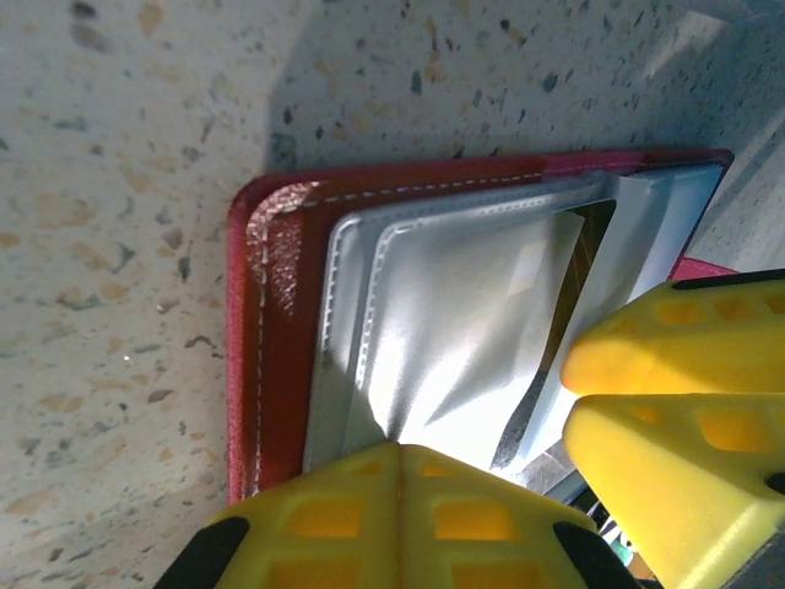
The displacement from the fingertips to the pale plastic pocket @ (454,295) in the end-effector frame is 9mm right, 35mm up and 6mm forward.
